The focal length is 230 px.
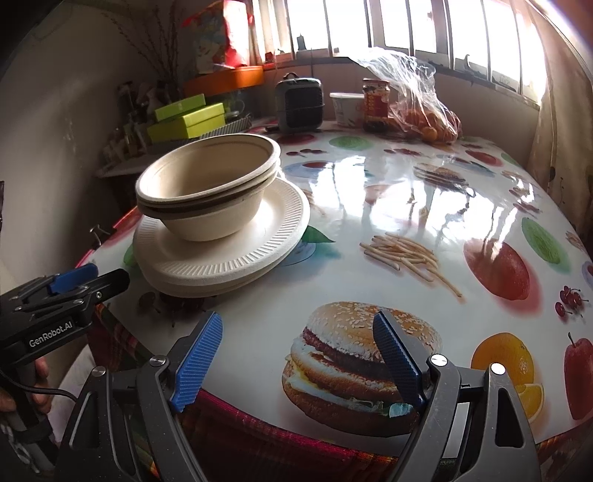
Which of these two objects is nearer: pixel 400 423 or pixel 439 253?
pixel 400 423

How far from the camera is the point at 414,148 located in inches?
14.56

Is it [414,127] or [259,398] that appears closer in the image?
[259,398]

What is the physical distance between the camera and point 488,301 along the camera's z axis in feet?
0.41

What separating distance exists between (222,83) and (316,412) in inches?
32.47

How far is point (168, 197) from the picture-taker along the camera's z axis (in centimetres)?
19.0

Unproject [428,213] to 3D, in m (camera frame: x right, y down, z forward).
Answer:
(0.141, -0.042, 0.212)

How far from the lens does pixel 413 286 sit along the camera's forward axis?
0.489 feet

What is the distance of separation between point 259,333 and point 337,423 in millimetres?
73

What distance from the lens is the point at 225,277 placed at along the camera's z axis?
148 millimetres

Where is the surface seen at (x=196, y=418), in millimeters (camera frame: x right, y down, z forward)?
(-59, 98, 100)

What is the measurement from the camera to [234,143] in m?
0.21

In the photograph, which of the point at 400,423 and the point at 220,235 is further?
the point at 220,235

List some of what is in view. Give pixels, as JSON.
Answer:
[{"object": "bowls", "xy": [207, 185]}]

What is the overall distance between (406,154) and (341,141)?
0.13 m

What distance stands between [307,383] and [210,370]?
5.9 centimetres

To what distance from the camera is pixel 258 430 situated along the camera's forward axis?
94mm

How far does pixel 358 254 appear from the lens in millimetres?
179
